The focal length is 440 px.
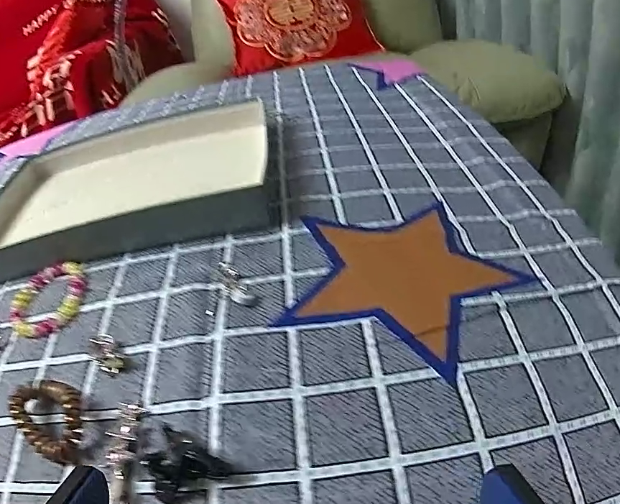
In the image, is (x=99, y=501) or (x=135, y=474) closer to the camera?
(x=99, y=501)

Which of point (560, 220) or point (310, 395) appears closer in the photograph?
point (310, 395)

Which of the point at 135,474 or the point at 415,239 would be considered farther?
the point at 415,239

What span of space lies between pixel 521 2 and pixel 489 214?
39.73 inches

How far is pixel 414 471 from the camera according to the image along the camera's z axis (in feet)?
0.540

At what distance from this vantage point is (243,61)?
1129 millimetres

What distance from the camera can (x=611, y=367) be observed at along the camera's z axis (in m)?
0.193

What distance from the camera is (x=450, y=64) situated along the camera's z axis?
92.5 cm

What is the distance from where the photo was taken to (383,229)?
300 mm

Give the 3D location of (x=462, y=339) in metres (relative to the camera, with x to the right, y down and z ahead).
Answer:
(0.080, 0.043, 0.219)

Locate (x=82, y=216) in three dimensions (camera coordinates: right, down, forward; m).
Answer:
(-0.204, -0.041, 0.366)

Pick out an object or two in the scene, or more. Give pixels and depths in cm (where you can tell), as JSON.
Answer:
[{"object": "shallow grey tray", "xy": [104, 242], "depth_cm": 30.0}, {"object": "pastel bead bracelet", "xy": [50, 300]}, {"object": "brown bead bracelet", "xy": [54, 418]}]

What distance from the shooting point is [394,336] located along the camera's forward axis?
0.224 metres

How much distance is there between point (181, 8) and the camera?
1.575 m

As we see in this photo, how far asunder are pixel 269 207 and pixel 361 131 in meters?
0.185

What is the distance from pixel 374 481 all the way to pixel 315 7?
4.013 ft

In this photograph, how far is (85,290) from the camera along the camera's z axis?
28.3 centimetres

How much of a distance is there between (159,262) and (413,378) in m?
0.188
